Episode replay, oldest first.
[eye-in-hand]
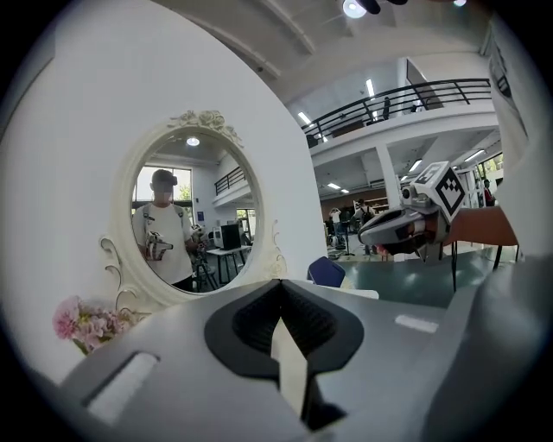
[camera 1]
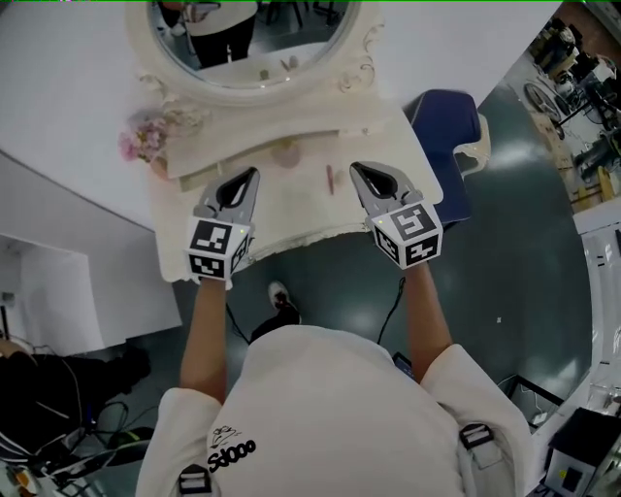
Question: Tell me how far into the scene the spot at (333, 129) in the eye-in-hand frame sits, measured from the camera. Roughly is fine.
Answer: 292 centimeters

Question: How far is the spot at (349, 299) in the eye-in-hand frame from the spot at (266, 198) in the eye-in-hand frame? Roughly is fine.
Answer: 55 centimeters

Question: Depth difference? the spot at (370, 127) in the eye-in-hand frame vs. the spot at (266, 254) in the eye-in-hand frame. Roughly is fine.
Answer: 150 centimeters

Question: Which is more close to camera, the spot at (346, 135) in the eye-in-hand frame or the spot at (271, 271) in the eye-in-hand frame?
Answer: the spot at (271, 271) in the eye-in-hand frame

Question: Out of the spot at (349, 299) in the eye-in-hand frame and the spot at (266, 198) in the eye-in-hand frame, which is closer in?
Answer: the spot at (349, 299) in the eye-in-hand frame

